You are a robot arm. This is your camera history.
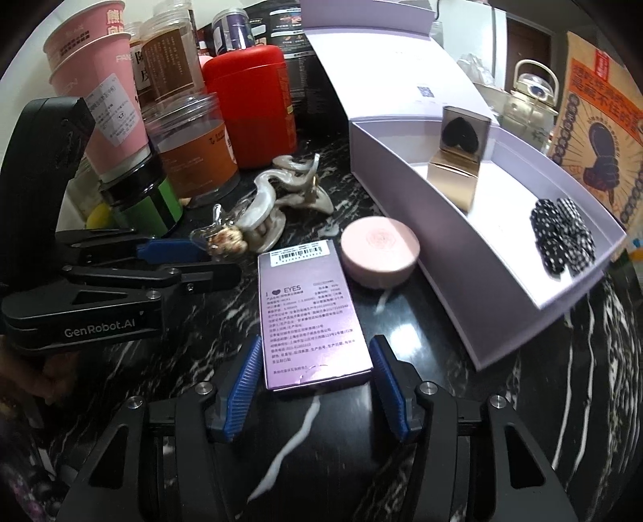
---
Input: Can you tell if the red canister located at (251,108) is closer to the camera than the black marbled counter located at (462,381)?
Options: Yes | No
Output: No
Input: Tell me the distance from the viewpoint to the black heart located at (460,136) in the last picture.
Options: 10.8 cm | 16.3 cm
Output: 16.3 cm
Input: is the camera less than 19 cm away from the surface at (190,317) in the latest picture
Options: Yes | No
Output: Yes
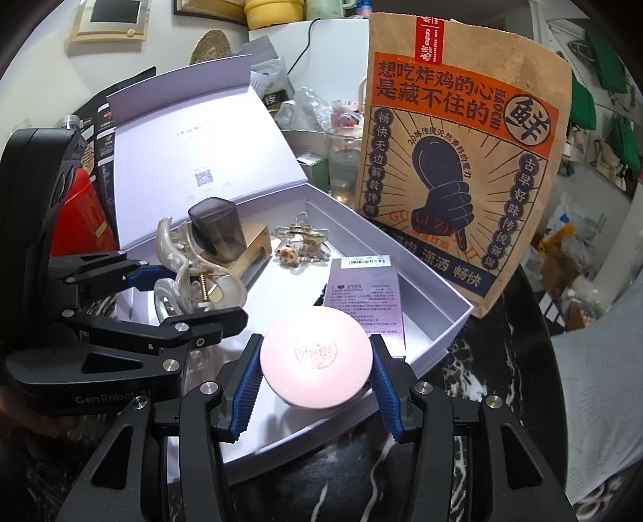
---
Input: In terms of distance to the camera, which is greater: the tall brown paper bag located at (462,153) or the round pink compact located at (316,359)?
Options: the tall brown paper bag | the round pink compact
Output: the tall brown paper bag
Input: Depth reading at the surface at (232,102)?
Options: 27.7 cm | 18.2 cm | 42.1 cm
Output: 27.7 cm
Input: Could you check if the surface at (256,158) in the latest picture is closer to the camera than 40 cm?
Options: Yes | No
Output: Yes
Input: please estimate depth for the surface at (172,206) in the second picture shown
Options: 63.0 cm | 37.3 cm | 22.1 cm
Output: 22.1 cm
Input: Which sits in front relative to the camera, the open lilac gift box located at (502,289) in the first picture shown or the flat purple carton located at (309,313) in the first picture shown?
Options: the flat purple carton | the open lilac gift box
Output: the open lilac gift box
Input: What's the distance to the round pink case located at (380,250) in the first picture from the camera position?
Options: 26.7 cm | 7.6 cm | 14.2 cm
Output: 14.2 cm
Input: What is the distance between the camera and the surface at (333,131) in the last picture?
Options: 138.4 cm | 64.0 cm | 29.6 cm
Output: 29.6 cm
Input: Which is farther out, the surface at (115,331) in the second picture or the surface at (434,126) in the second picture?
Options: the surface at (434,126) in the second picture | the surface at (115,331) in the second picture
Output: the surface at (434,126) in the second picture
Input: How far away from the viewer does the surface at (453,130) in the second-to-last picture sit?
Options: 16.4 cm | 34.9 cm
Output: 16.4 cm
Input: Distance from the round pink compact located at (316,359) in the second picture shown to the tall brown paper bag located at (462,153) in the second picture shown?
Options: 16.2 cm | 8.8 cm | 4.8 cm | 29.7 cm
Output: 16.2 cm
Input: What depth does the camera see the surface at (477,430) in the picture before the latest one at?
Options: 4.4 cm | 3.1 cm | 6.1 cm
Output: 6.1 cm
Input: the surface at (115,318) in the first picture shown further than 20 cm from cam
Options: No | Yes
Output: No
